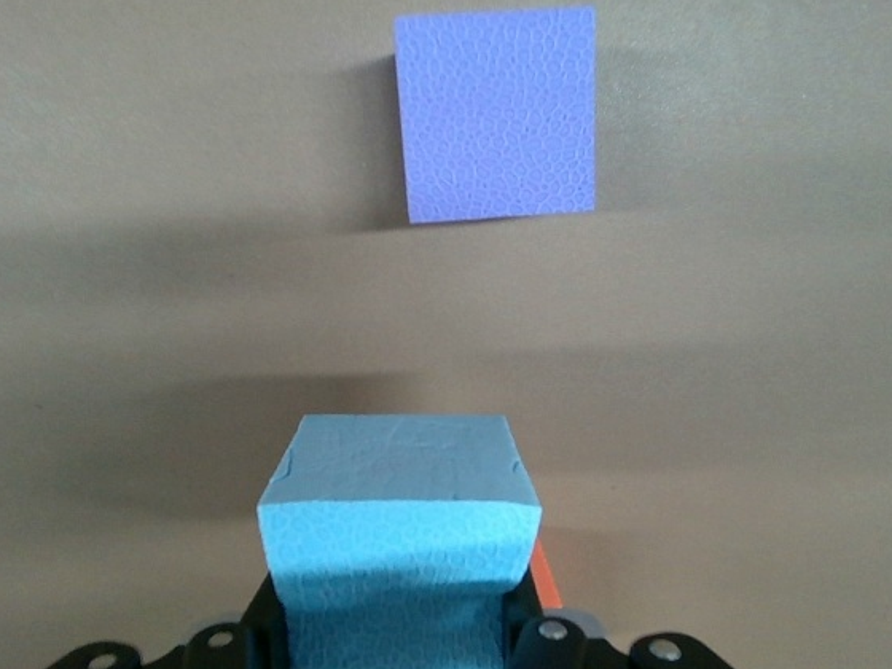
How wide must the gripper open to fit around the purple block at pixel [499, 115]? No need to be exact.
Close to 0.06 metres.
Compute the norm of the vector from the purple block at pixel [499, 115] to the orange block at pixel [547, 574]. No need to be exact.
It comes to 0.20 metres.
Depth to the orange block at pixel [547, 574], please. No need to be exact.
Approximately 0.28 metres.
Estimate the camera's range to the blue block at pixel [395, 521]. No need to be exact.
I'd say 0.12 metres.
